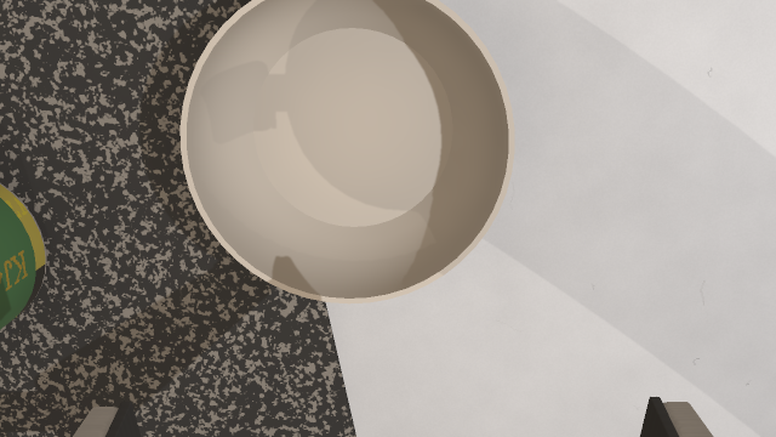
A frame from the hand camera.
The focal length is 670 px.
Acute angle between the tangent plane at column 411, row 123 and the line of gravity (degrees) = 90
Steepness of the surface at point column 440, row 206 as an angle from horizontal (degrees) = 53
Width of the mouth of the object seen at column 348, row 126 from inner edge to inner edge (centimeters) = 10.1
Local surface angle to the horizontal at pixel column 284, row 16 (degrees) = 62
